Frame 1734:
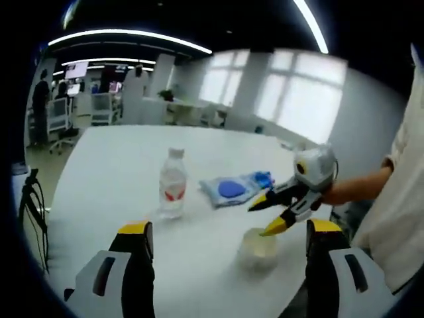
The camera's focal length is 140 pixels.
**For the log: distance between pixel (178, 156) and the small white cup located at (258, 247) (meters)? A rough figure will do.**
0.22 m

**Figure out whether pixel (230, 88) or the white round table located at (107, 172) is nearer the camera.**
The white round table located at (107, 172)

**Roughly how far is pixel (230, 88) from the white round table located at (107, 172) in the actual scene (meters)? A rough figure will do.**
3.60 m

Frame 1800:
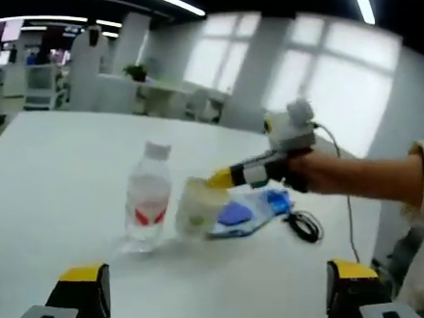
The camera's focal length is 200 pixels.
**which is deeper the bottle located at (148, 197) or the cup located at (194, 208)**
The cup

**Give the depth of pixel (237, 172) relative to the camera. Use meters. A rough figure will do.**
0.30 m

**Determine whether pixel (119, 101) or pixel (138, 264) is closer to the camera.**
Pixel (138, 264)

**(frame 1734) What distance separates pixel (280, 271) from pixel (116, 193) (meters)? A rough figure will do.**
0.47 m

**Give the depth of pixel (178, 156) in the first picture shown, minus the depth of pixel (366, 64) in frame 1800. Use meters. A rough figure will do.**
-1.57 m

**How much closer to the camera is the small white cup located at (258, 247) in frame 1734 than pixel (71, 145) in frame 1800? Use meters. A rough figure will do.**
0.31 m

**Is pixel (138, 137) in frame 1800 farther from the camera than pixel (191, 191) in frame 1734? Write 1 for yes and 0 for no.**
1

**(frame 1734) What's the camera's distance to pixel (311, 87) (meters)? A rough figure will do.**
1.97 m

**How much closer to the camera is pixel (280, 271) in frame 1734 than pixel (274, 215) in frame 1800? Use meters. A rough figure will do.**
0.28 m

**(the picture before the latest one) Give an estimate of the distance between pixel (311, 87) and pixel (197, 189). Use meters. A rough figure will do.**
2.70 m

